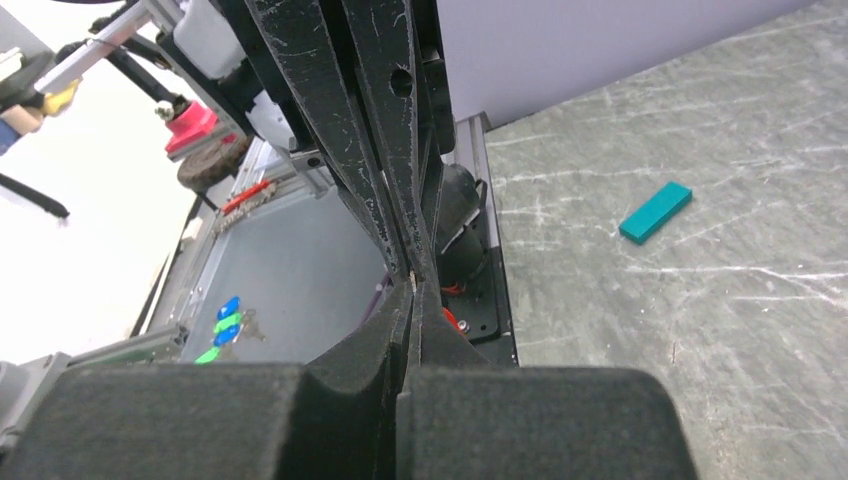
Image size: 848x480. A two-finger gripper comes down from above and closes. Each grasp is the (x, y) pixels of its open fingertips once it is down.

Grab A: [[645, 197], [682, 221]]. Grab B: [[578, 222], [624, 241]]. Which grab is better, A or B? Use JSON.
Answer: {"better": "A", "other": "finger_hits_object"}

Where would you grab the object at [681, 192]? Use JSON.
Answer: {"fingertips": [[634, 205], [682, 224]]}

